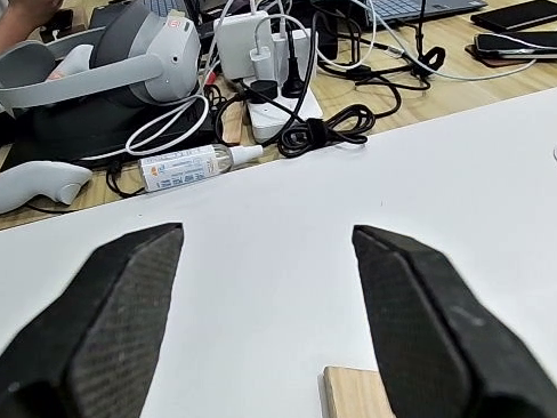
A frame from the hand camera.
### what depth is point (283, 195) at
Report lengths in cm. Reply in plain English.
The camera is 37.3 cm from point (283, 195).

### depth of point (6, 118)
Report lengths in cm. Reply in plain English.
The camera is 49.7 cm from point (6, 118).

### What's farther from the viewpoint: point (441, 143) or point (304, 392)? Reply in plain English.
Point (441, 143) sits farther back.

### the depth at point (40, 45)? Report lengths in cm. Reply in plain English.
52.3 cm from the camera.

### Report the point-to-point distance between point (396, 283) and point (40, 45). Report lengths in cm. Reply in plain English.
64.7 cm

